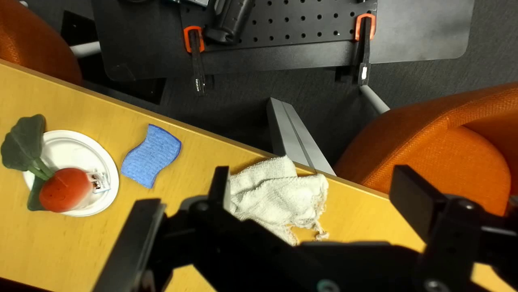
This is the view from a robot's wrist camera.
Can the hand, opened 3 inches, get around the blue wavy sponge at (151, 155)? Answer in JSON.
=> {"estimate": true}
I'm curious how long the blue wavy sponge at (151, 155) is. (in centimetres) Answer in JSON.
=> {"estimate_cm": 11.2}
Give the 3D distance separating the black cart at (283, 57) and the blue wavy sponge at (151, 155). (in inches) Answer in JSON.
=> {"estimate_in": 11.4}
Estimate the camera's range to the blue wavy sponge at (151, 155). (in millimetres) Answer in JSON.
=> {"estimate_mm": 536}
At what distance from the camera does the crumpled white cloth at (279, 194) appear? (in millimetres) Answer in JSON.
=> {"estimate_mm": 540}
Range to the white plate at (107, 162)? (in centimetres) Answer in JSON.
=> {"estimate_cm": 54.7}
